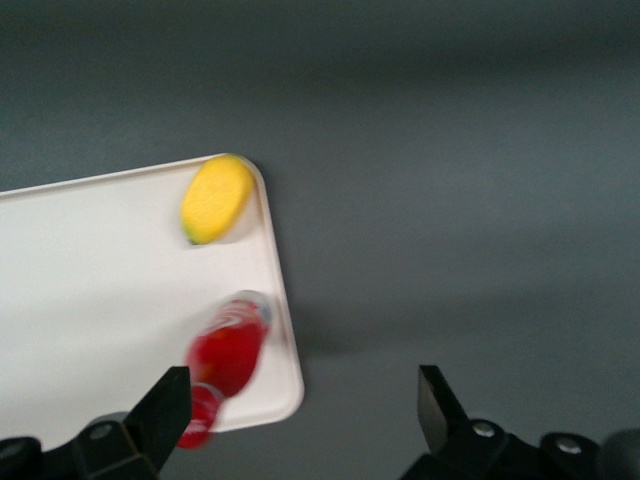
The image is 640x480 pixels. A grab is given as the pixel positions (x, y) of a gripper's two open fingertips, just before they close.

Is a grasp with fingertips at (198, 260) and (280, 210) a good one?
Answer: No

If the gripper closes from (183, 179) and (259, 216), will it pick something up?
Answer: Yes

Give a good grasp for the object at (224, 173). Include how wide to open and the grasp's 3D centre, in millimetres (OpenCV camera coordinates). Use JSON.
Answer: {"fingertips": [[186, 184], [253, 219]], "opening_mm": 70, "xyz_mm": [-97, -36, 358]}

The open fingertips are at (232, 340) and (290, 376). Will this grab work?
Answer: No

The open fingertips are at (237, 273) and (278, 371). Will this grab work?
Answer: No

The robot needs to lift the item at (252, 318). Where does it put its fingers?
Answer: [[164, 367], [262, 407]]

